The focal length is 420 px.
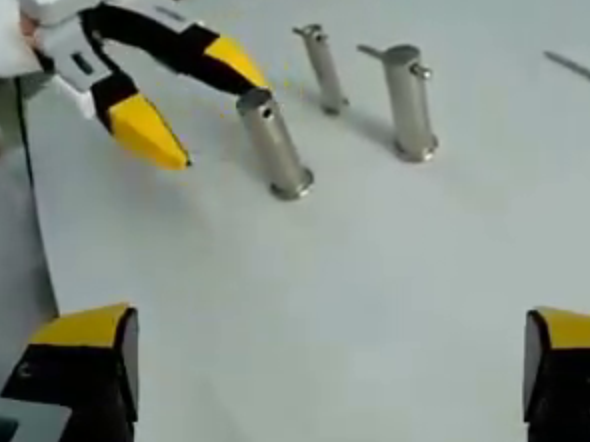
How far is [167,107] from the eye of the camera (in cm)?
36.4

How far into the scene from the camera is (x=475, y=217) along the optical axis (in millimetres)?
197

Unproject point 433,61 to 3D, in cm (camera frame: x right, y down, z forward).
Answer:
(10.3, -11.6, 28.7)

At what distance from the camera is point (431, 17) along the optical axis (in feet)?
1.079

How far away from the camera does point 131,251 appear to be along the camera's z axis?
0.257 meters

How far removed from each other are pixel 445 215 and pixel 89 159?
0.994 feet

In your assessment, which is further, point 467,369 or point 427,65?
point 427,65

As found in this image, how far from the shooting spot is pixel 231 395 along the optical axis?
17.9 cm

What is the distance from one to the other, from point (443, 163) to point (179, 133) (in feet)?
0.681

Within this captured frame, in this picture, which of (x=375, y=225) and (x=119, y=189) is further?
(x=119, y=189)

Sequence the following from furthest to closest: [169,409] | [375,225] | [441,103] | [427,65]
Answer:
[427,65] > [441,103] > [375,225] > [169,409]

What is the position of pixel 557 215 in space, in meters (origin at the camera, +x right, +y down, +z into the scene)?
(0.126, 0.003, 0.180)

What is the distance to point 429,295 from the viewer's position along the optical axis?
181mm

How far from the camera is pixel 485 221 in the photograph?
19.3 centimetres

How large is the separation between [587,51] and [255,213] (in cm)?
26.3

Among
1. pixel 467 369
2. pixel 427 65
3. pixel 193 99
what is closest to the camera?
pixel 467 369

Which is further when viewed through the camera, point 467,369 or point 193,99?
point 193,99

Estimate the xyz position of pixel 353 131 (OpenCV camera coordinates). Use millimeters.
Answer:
(37, -57, 266)

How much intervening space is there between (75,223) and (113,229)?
0.150ft

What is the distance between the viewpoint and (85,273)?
256mm

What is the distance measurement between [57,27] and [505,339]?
290 millimetres

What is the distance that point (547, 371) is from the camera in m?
0.067

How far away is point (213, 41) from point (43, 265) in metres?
0.224
